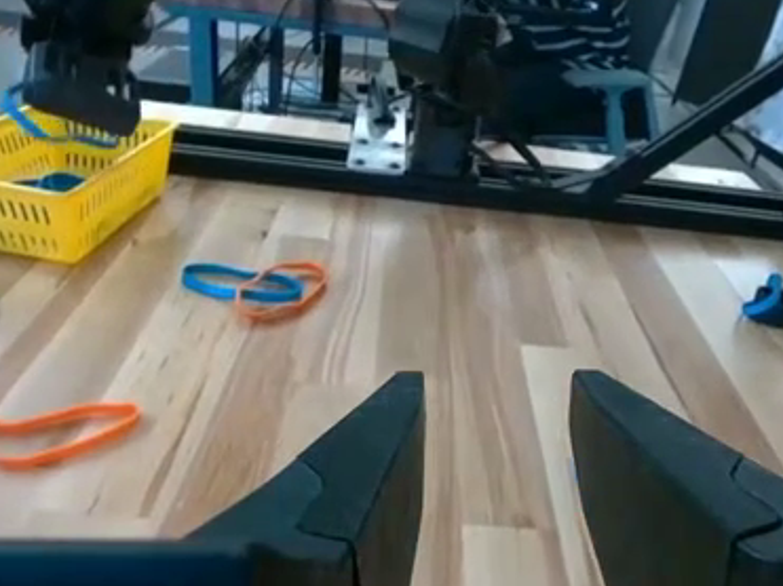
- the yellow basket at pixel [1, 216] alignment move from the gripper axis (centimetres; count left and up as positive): 28.3, -4.6
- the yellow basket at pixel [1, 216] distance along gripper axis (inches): 12.1
